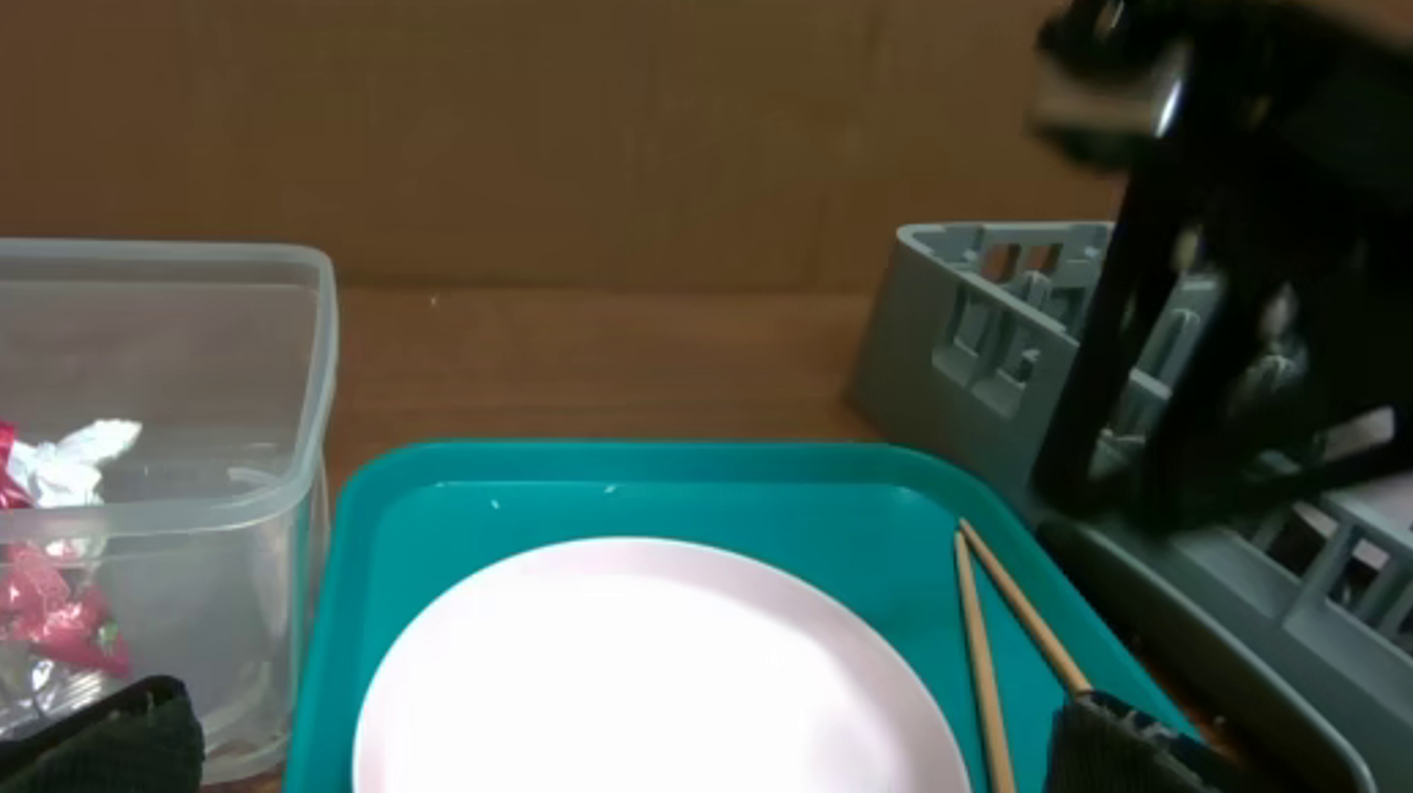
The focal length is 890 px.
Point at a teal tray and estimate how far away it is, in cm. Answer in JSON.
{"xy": [840, 509], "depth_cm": 42.2}
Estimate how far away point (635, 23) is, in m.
0.542
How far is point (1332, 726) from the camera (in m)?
0.296
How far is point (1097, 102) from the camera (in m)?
0.208
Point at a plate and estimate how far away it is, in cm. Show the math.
Pixel: (654, 734)
Edge pixels: (359, 720), (944, 720)
Size in the image = 944 − 359 = 585 px
Actual size ≈ 18.7 cm
Depth = focal length × actual size / size in the image = 890 × 18.7 / 585 = 28.4 cm
